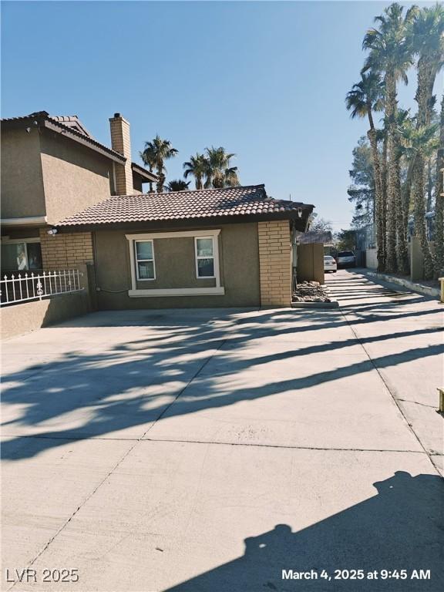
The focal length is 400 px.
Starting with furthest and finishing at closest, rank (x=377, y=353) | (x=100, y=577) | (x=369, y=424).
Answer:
1. (x=377, y=353)
2. (x=369, y=424)
3. (x=100, y=577)

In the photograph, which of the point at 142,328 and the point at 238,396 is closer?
the point at 238,396

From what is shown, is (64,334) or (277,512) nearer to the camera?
(277,512)

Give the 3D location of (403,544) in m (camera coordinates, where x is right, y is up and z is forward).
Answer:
(1.01, -1.38, 2.23)

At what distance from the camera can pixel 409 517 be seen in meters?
2.46

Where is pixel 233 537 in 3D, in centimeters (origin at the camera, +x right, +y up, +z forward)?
(6, -140, 233)

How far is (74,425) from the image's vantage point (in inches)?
157

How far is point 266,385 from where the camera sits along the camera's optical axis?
4.98 meters

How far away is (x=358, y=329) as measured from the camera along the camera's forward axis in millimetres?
8234

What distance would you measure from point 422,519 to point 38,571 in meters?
2.22

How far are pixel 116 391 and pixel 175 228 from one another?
7603 millimetres

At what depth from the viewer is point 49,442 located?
365cm

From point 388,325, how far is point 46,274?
33.0 feet

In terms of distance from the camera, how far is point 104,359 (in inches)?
259

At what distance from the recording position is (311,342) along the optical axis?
7.15 meters

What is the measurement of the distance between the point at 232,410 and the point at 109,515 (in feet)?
6.10

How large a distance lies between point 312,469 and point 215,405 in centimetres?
155

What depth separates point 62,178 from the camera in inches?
496

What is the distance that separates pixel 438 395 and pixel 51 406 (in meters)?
4.33

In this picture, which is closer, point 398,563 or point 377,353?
point 398,563

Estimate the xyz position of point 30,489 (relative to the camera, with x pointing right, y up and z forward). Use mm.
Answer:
(-1388, -1405, 2904)

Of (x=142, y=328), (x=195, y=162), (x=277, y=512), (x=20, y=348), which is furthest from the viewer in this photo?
(x=195, y=162)

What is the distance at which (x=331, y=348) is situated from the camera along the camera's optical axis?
6711 millimetres
